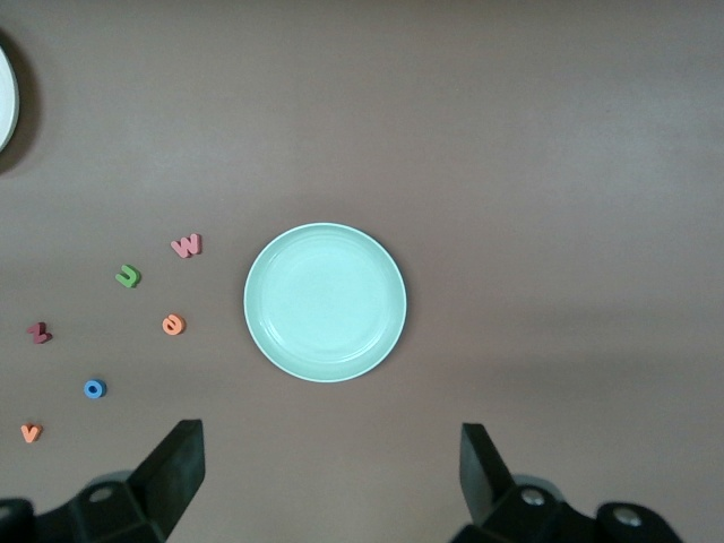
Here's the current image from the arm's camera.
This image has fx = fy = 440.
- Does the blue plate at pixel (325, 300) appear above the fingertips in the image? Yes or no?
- Yes
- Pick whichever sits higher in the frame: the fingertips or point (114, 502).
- The fingertips
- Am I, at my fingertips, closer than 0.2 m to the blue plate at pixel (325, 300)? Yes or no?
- No
